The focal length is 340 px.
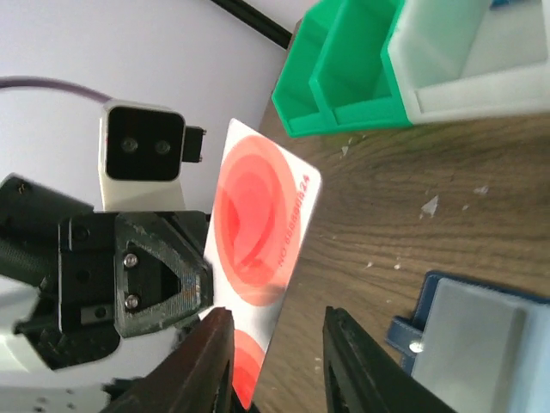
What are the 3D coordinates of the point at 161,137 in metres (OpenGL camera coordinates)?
(-0.064, 0.040, -0.191)

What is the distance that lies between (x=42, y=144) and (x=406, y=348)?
0.690 metres

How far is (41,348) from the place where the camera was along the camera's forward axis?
27.0 centimetres

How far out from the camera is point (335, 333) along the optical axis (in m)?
0.082

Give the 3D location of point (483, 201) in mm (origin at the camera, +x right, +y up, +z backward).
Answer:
(154, 3, -244)

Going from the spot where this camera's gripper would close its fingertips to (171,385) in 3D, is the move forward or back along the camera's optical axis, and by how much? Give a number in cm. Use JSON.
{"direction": "back", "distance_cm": 3.9}

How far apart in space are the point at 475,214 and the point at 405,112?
0.105 meters

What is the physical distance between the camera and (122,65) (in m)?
0.680

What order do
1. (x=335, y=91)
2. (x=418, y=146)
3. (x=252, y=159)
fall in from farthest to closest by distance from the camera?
1. (x=335, y=91)
2. (x=418, y=146)
3. (x=252, y=159)

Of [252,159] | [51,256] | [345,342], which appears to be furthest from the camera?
[51,256]

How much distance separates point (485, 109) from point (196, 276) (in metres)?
0.226

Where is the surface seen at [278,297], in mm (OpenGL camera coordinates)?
(2, -27, -99)

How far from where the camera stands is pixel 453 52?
0.941 feet

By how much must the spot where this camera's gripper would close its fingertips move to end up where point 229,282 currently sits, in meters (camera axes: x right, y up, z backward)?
(-0.017, 0.007, -0.025)

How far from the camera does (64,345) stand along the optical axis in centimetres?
27.1

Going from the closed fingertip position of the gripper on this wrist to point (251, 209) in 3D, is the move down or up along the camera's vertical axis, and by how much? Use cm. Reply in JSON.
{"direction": "up", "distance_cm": 3.3}

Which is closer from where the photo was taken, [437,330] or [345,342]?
[345,342]

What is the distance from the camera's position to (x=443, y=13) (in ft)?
0.908

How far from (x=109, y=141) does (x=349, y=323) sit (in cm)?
15.7

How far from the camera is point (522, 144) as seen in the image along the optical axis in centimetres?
23.4

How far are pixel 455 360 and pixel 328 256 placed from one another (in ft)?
0.592

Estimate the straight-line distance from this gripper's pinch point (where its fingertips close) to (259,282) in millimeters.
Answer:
16

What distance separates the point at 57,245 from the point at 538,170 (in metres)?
0.331

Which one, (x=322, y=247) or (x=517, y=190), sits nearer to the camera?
(x=517, y=190)

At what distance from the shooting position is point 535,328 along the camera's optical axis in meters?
0.182

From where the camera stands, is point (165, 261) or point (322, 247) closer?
point (165, 261)

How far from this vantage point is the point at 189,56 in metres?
0.740
